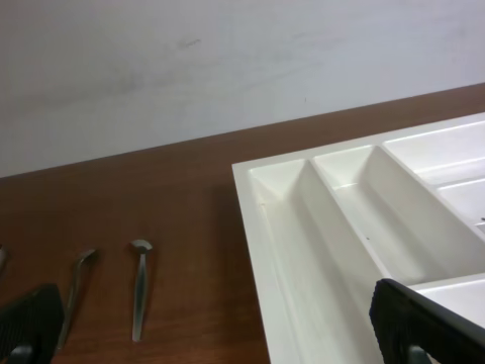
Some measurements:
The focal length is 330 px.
How far does the arm still need to advance before the fingertips are even with the slim metal utensil @ (x=140, y=244)? Answer: around 25 cm
What side-to-side motion aligns the claw with the slim metal utensil @ (x=140, y=244)? Answer: left 9 cm
